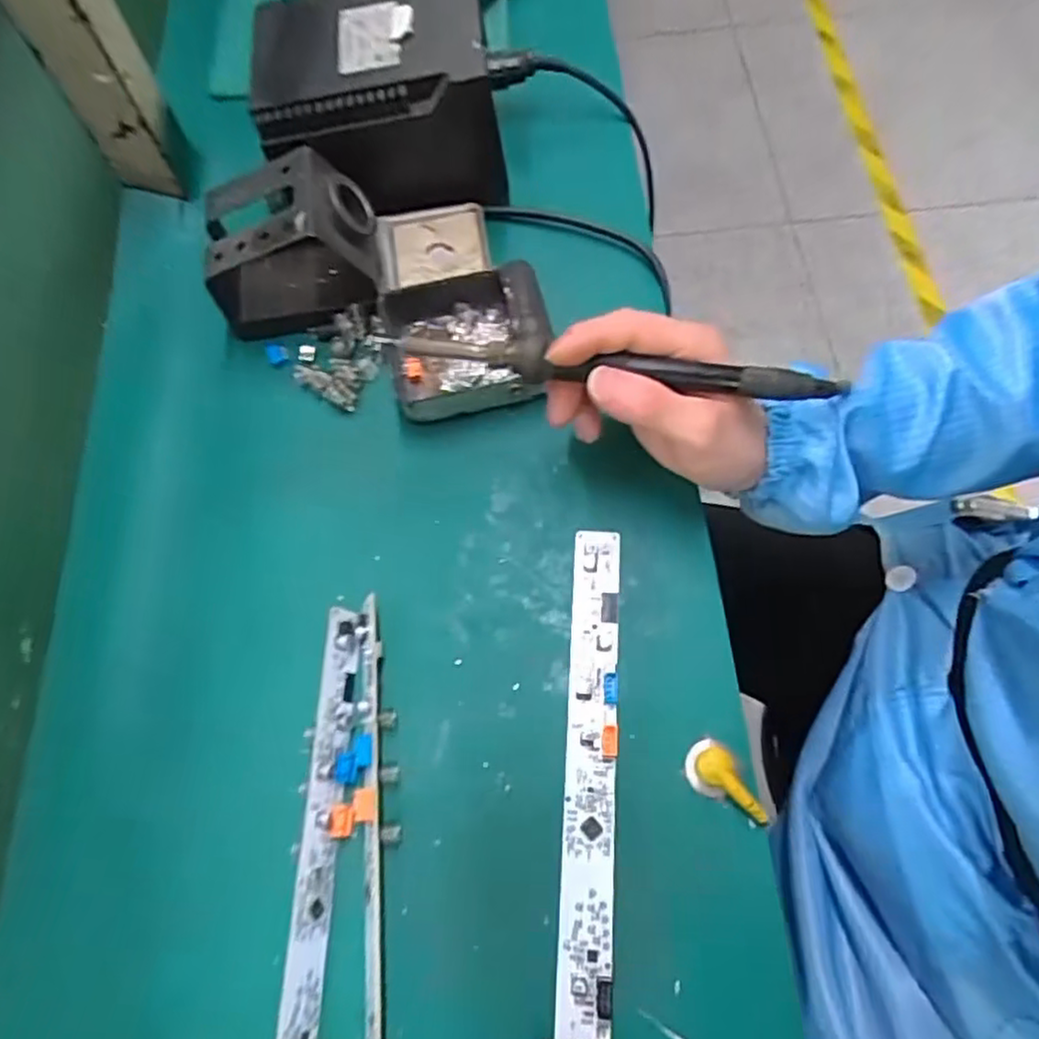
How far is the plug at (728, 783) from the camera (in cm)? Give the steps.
Endpoints: (706, 738), (758, 826)
Physical size: about 4.7 cm
Size in pixels = sqrt((758 - 706)^2 + (826 - 738)^2) = 102 px
Focal length: about 700 px
Depth = focal length * physical size / size in pixels = 700 * 4.7 / 102 = 32.3 cm
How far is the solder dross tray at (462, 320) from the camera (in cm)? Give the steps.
Endpoints: (388, 360), (551, 325)
Physical size: about 9.6 cm
Size in pixels = sqrt((551 - 388)^2 + (360 - 325)^2) = 167 px
Depth = focal length * physical size / size in pixels = 700 * 9.6 / 167 = 40.2 cm
